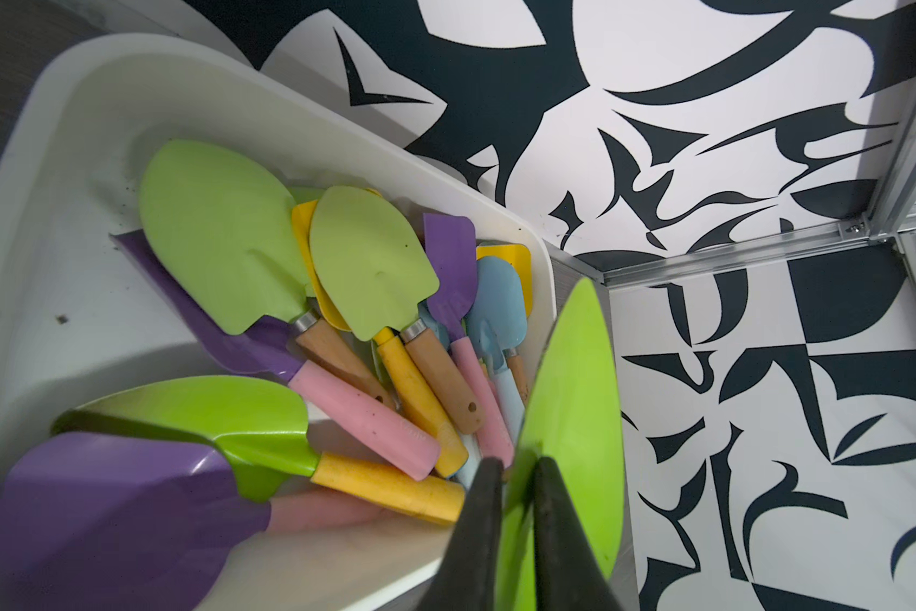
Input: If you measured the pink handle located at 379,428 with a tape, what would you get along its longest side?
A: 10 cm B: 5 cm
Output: A
